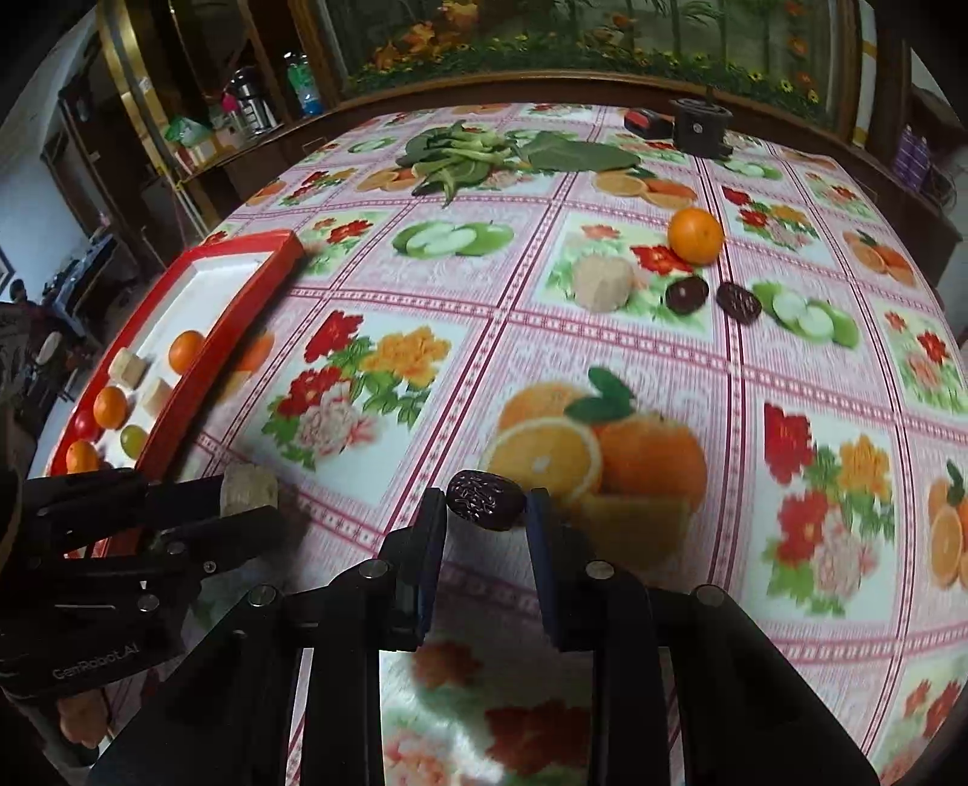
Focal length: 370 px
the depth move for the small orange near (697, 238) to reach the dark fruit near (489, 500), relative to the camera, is closer
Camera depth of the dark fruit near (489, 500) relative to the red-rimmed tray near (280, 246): closer.
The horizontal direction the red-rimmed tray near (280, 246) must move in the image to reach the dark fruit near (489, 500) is right.
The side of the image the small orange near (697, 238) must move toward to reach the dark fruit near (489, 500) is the left.
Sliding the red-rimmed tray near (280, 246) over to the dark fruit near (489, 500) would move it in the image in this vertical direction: down.
